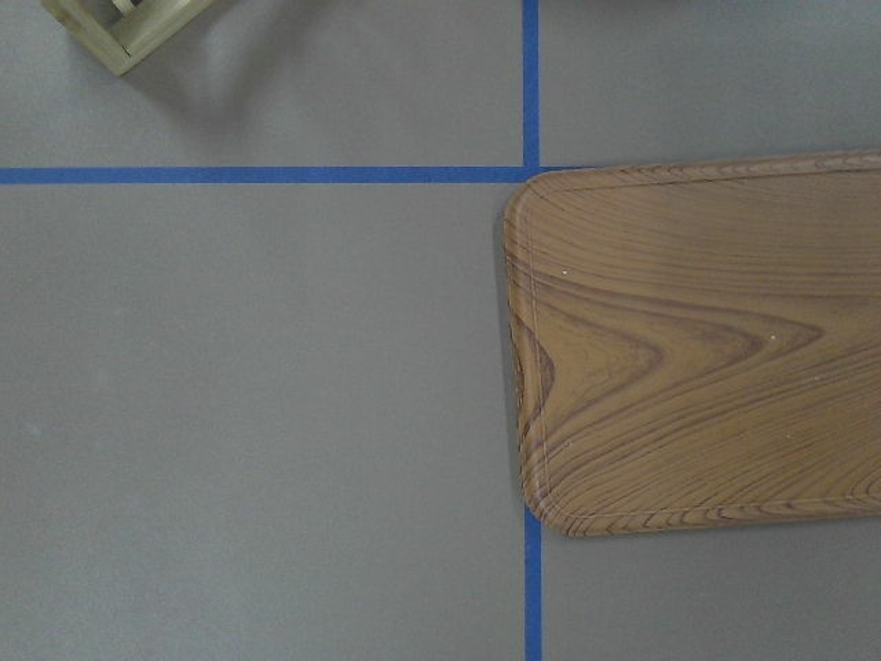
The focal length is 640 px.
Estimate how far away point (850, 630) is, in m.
0.379
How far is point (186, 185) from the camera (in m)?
0.391
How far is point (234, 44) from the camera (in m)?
0.395
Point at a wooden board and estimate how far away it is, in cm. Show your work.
Location: (695, 303)
Endpoints: (690, 166), (714, 524)
Span in the image = √((714 - 690)² + (524 - 166)²) = 359 px
Actual span ≈ 21.1 cm
Depth = focal length · actual span / span in the image = 640 · 21.1 / 359 = 37.6 cm
